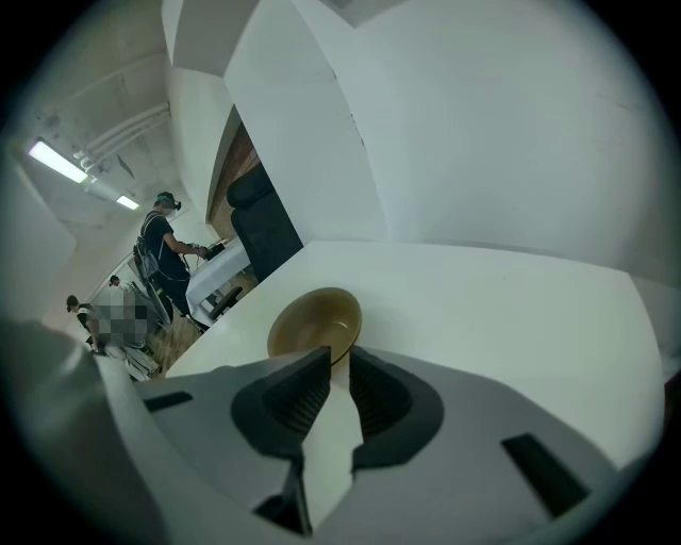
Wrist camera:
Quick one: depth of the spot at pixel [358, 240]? The camera is 42.1 centimetres from the spot at pixel [358, 240].
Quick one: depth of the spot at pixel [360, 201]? The camera is 34.1 centimetres from the spot at pixel [360, 201].
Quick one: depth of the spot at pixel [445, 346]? The camera is 14.7 centimetres from the spot at pixel [445, 346].
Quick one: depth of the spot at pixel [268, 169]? The camera is 48.2 centimetres from the spot at pixel [268, 169].
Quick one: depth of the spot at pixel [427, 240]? The camera is 47.4 centimetres from the spot at pixel [427, 240].
